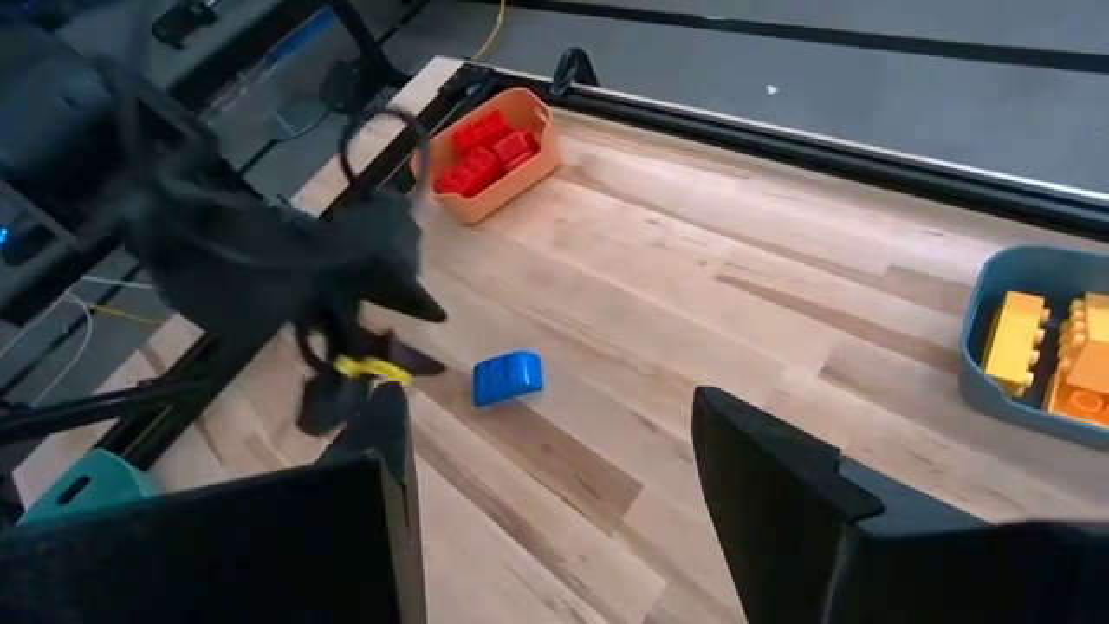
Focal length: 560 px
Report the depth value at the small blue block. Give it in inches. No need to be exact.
19 inches.

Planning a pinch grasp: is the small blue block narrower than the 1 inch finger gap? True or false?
False.

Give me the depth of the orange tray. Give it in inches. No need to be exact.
25 inches.

